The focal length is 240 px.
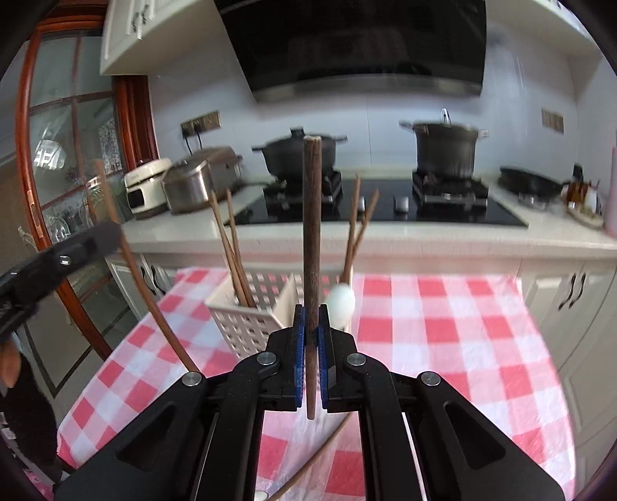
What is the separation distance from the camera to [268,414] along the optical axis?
0.816 ft

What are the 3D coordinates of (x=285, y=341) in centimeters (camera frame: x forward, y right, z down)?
(9.4, -1.0, 3.6)

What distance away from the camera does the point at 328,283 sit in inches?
10.81

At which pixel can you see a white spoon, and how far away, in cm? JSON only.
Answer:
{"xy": [341, 303], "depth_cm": 23.2}

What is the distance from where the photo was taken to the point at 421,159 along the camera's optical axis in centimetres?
60.3

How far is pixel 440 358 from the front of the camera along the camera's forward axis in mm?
282

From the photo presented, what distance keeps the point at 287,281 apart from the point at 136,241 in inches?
25.49

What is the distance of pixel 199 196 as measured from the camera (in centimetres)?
76.4

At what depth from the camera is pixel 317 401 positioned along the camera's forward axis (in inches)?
9.90

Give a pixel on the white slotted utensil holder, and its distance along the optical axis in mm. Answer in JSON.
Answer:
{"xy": [247, 328], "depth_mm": 235}

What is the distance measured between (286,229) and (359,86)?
0.626 metres

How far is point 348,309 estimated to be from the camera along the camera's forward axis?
23.2cm

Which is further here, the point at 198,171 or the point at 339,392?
the point at 198,171

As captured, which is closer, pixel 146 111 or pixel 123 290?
pixel 123 290

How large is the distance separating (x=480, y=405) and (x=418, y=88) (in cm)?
93.0

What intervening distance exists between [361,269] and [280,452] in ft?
1.244

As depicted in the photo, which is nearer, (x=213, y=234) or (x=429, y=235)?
(x=429, y=235)

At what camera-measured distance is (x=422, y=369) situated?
0.276 m

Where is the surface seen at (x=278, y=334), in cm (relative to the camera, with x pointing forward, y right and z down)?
(10.0, -1.4, 3.5)

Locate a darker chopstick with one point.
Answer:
[311, 231]

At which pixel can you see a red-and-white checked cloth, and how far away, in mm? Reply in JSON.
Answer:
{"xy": [444, 328], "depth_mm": 332}
